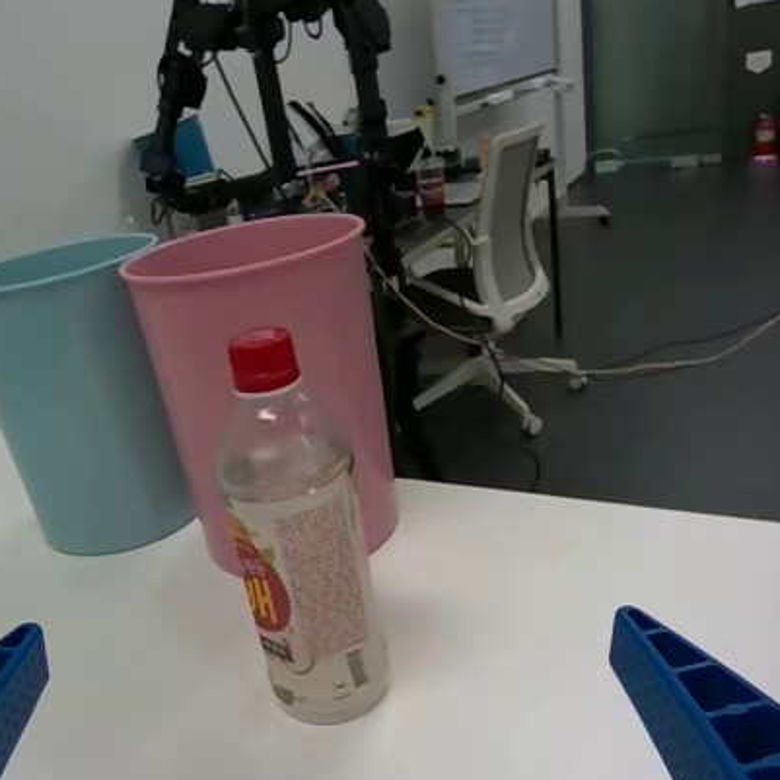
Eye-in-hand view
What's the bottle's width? Maybe 2.5 inches.
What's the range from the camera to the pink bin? Maybe 18.0 inches.
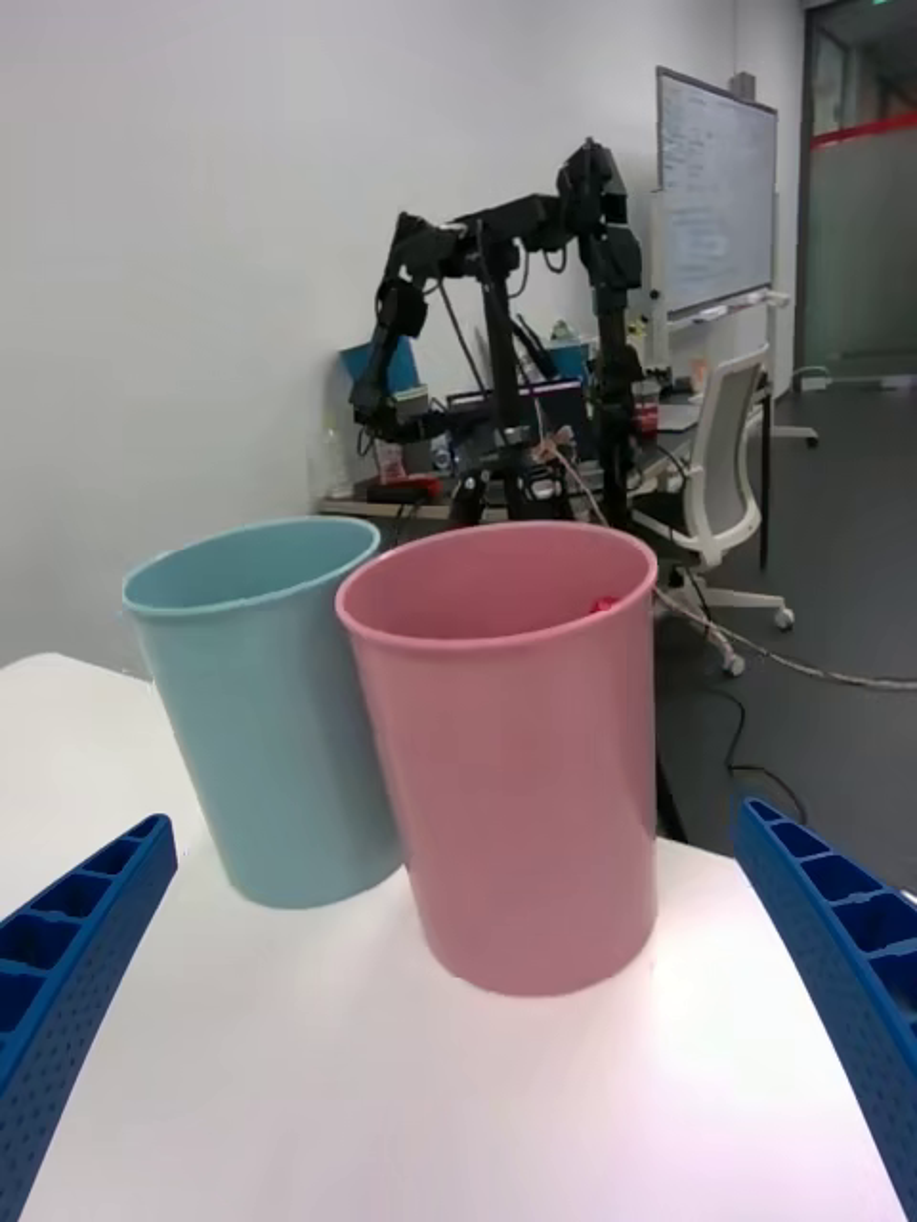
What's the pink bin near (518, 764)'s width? Maybe 5.5 inches.
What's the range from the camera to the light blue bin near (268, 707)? Maybe 16.8 inches.
